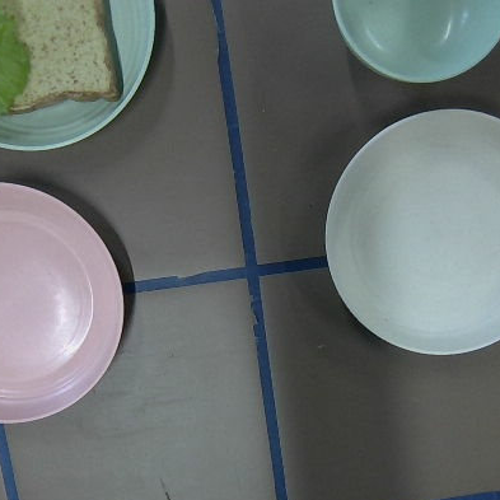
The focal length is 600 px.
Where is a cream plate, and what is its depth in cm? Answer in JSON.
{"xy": [447, 228], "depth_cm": 50.0}
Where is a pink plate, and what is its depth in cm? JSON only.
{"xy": [0, 318], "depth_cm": 50.6}
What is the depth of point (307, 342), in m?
0.522
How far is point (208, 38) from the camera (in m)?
0.470
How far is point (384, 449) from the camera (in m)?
0.546
